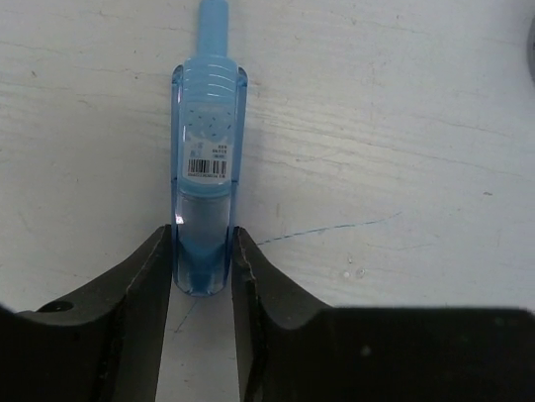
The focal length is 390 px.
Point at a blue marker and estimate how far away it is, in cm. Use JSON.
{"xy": [209, 84], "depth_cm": 13.2}
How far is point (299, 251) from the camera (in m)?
0.15
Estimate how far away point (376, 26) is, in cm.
14.3
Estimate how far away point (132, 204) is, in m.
0.15
